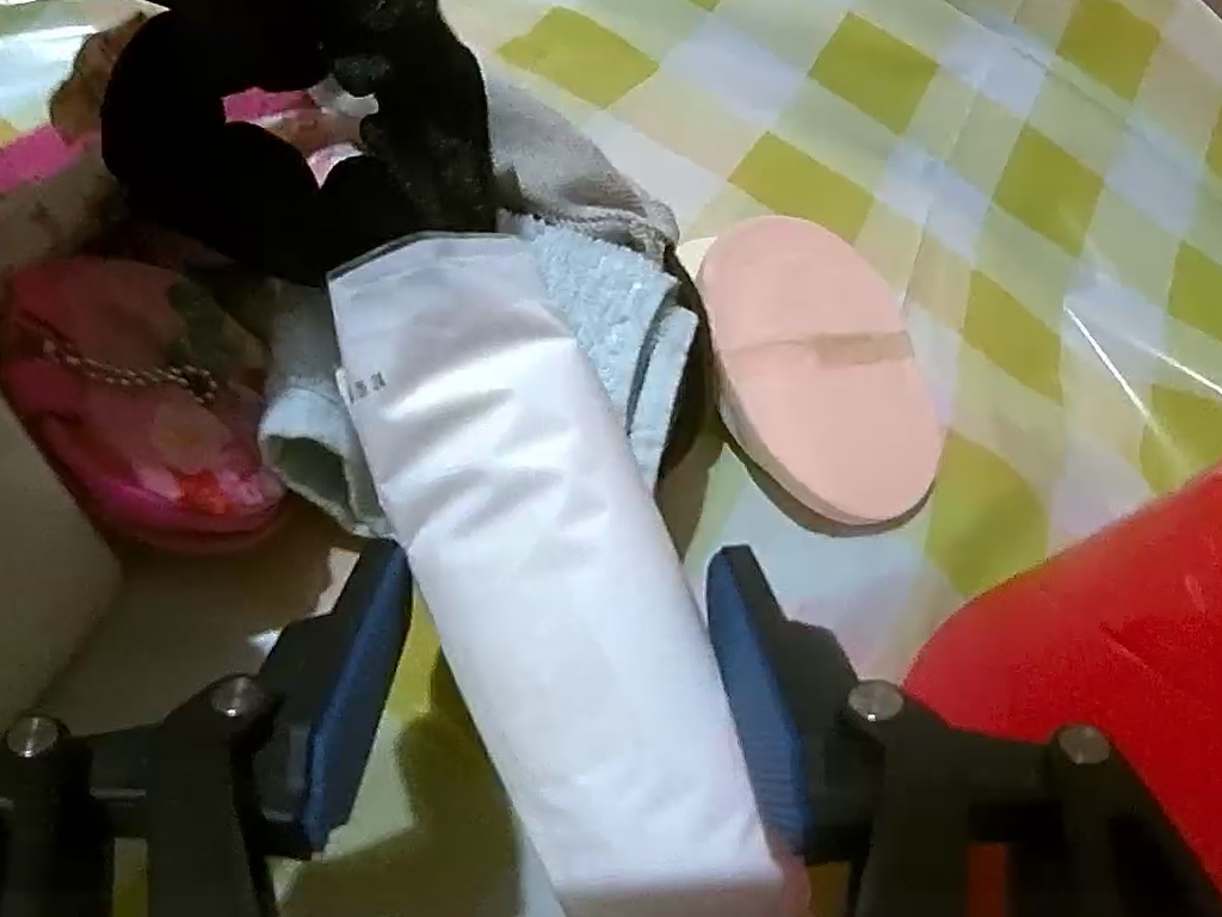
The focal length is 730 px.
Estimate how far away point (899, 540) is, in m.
0.190
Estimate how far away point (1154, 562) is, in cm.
10.4
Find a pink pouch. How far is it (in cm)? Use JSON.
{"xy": [135, 383], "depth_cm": 12.0}
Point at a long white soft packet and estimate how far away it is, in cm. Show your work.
Location: (526, 524)
Endpoints: (449, 661), (679, 566)
Size in the image = √((679 − 449)² + (661 − 566)²) = 249 px
Real size ≈ 3.9 cm
Distance from the camera = focal length × real size ÷ size in the image = 730 × 3.9 ÷ 249 = 11.4 cm
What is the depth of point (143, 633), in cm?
12.9
